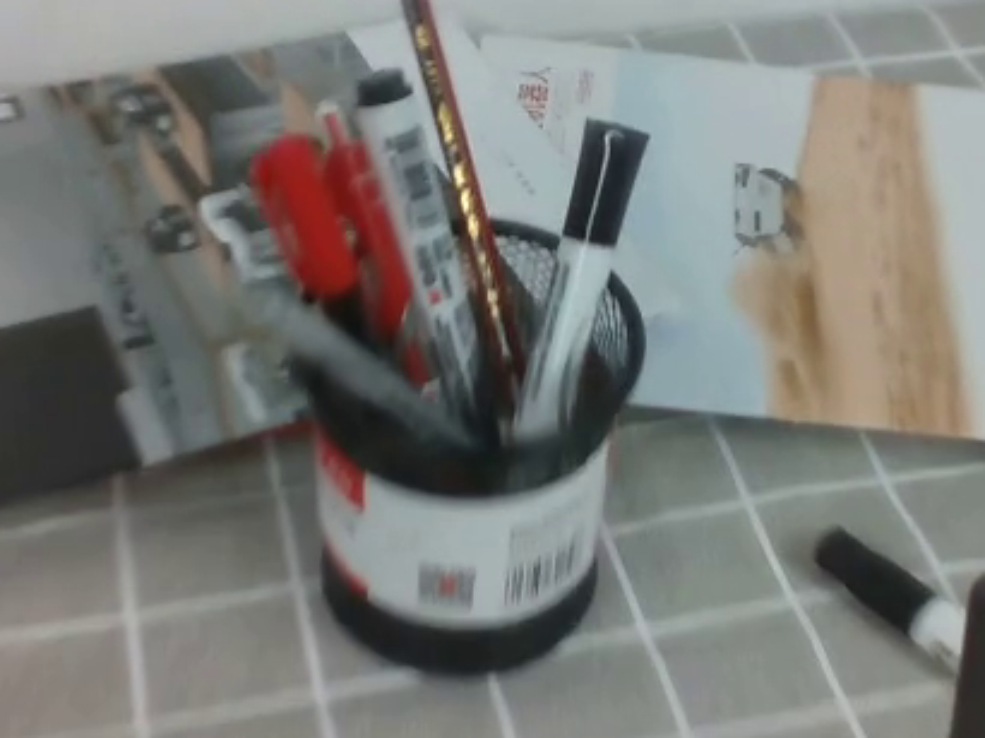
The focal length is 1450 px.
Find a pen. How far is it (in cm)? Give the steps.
Location: (611, 162)
Endpoints: (544, 434), (618, 125)
Apparent size = √((618 − 544)² + (434 − 125)²) = 318 px
Physical size ≈ 8.0 cm
Depth = focal length × physical size / apparent size = 1450 × 8.0 / 318 = 36.5 cm
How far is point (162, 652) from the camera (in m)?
0.417
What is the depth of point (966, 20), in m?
0.686
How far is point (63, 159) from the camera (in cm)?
55.0
